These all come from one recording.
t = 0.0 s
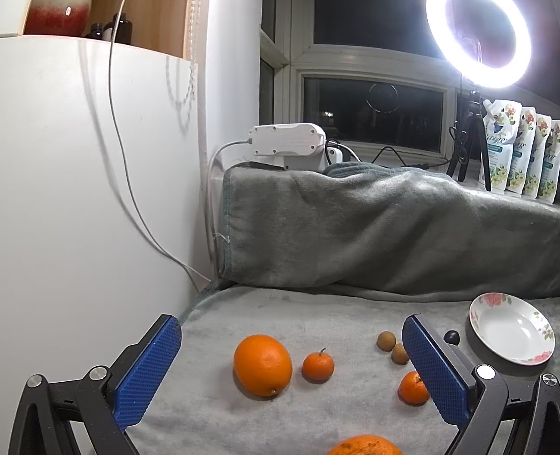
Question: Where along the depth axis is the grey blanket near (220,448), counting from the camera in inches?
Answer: Approx. 7.4in

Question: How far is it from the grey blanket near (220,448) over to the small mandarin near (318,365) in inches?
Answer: Approx. 5.7in

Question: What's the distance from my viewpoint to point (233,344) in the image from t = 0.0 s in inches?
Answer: Approx. 13.0in

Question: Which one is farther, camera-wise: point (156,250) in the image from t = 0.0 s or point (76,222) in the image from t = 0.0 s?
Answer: Point (156,250) in the image from t = 0.0 s

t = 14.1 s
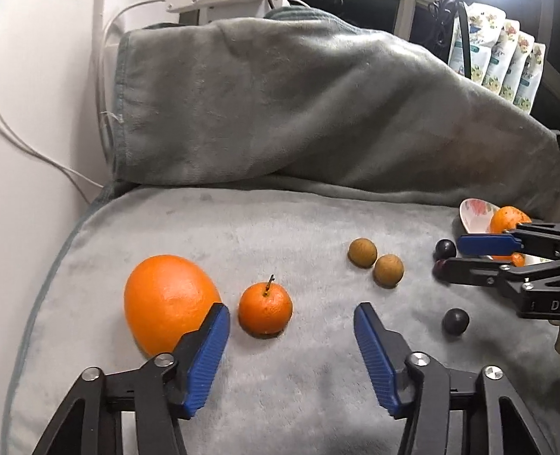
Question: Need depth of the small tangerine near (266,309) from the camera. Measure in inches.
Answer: Approx. 6.6in

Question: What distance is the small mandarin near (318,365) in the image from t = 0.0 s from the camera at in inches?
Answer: Approx. 10.7in

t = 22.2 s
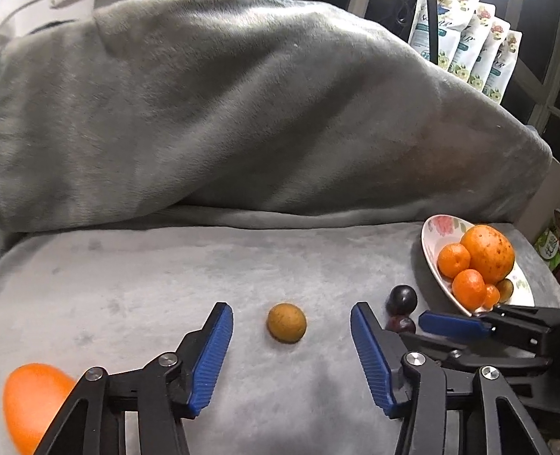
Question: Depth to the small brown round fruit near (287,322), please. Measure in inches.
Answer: Approx. 6.5in

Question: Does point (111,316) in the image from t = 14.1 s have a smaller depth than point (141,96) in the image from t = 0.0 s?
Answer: Yep

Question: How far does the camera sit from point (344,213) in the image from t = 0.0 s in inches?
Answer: Approx. 14.9in

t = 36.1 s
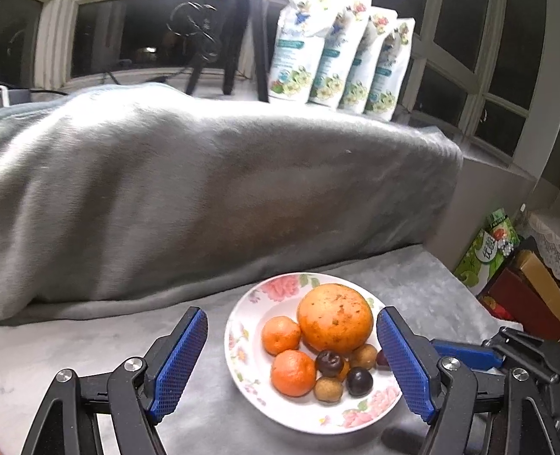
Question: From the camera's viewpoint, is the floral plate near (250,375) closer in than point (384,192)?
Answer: Yep

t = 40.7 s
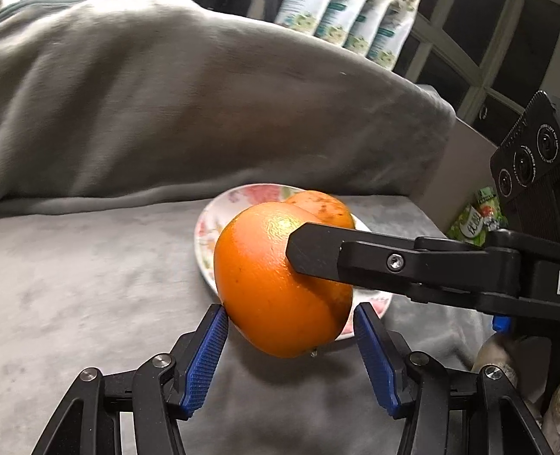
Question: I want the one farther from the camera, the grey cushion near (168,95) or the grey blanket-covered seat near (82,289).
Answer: The grey cushion

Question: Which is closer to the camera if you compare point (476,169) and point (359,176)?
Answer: Point (359,176)

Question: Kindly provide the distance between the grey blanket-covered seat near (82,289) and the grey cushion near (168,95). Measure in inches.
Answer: Approx. 6.8in

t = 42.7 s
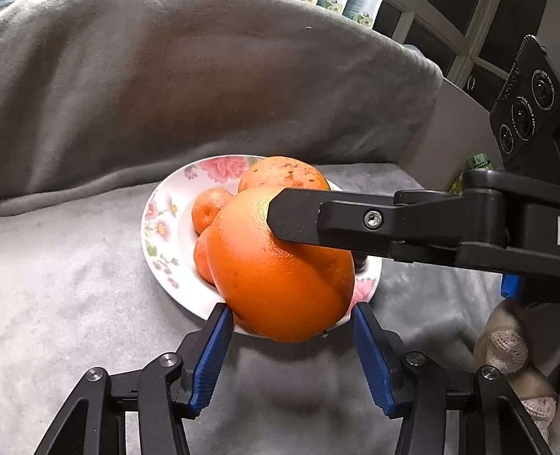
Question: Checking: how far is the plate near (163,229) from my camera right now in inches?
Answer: Approx. 6.6in

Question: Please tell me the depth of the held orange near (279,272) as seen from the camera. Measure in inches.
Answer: Approx. 3.9in

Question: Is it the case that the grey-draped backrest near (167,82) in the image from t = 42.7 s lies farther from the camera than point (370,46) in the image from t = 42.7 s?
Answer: Nope

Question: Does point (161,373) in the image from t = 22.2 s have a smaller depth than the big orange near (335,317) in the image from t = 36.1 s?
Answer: Yep

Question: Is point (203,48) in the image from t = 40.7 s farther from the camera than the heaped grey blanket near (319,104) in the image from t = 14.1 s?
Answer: Nope

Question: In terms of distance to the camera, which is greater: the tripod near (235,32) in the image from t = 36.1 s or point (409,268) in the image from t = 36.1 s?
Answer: Point (409,268) in the image from t = 36.1 s

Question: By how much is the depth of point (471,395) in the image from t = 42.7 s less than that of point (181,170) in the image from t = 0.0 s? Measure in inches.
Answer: 12.6in

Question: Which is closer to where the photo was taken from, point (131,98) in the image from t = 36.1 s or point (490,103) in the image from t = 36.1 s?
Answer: Point (131,98) in the image from t = 36.1 s

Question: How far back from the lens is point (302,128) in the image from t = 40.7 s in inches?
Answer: Approx. 11.1in

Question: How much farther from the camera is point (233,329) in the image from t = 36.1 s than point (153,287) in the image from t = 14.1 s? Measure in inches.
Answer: 3.3in

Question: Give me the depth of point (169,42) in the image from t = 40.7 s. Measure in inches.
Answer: Approx. 6.5in

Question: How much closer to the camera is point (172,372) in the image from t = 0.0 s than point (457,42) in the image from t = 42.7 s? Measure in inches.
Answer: 32.5in

